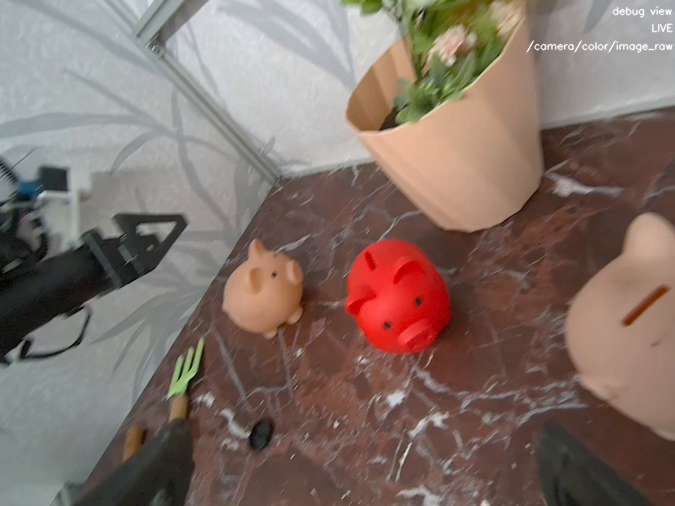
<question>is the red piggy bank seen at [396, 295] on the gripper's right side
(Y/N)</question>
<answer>Y</answer>
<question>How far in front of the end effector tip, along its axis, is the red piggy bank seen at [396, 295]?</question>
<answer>8.1 inches</answer>
